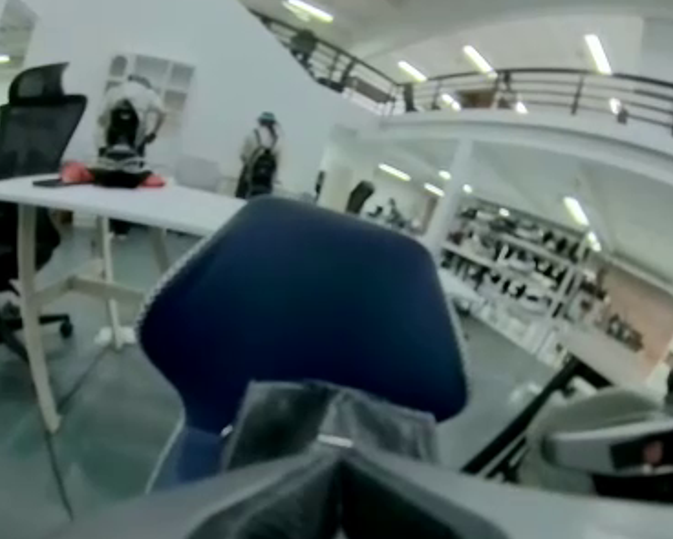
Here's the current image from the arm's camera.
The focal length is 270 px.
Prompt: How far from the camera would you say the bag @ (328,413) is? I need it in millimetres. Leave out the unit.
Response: 275

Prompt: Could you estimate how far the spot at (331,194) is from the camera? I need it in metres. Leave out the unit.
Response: 0.621

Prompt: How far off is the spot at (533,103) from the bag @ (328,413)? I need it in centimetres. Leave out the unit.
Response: 475.2

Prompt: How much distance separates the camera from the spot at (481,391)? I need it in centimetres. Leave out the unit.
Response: 181.1

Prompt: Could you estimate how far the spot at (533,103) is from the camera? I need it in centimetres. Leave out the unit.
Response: 319.8

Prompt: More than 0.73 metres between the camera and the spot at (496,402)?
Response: yep

